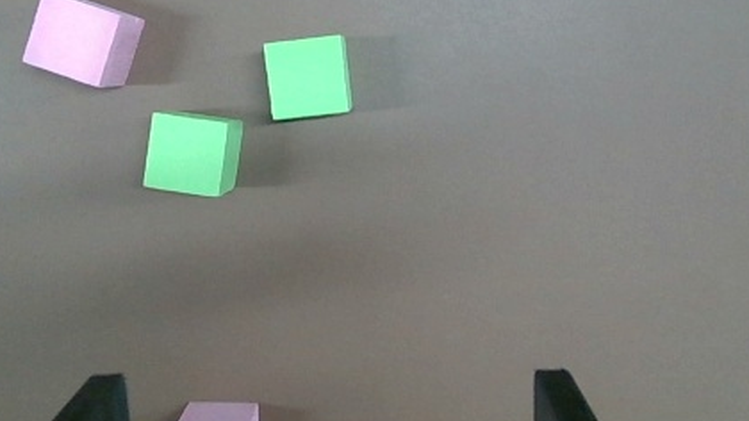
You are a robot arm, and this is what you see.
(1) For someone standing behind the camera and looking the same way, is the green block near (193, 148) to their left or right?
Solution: left
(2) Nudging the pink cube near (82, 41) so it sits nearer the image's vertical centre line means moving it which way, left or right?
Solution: right
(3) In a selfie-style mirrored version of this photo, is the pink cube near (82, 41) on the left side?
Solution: no
